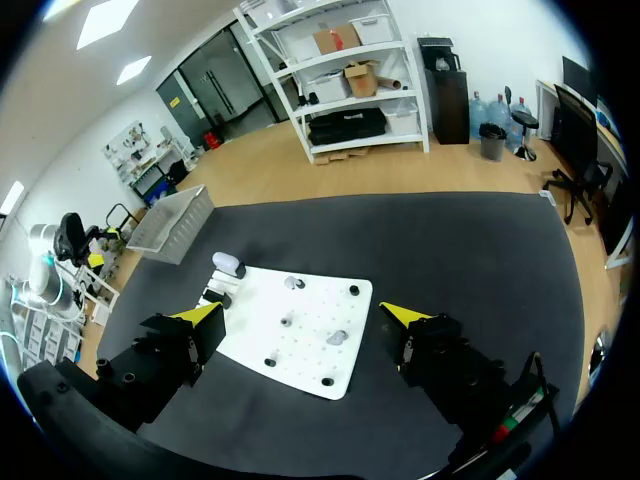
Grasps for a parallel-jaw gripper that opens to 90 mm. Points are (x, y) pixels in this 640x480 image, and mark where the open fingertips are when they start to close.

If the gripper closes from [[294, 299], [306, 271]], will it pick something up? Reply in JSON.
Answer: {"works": true}

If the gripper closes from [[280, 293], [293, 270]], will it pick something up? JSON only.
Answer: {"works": false, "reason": "slips"}

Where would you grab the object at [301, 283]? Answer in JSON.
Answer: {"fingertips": [[291, 294], [298, 273]]}

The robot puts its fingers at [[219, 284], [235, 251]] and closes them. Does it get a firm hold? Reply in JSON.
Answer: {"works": true}

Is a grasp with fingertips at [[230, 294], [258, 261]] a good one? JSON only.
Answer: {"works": false, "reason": "slips"}

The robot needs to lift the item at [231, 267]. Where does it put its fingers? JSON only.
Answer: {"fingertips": [[232, 282], [233, 255]]}

